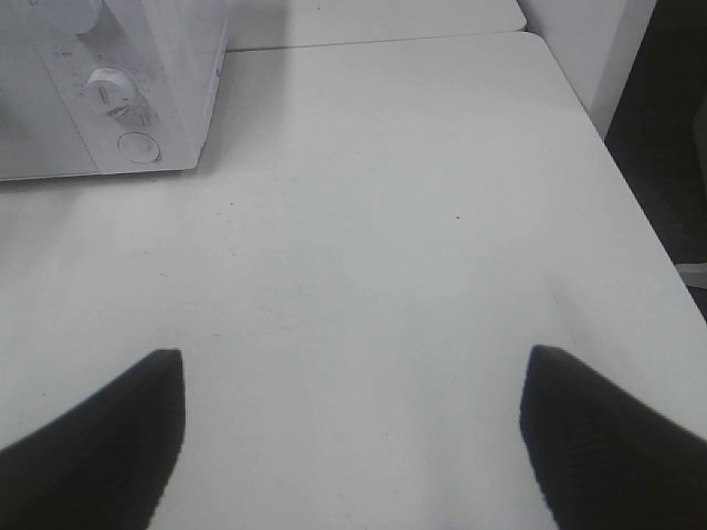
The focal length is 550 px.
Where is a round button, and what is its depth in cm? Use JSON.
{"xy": [138, 148], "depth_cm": 50.6}
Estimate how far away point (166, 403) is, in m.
0.106
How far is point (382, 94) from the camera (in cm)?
62.8
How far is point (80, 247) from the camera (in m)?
0.490
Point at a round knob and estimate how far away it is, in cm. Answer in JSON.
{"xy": [112, 91], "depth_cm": 44.2}
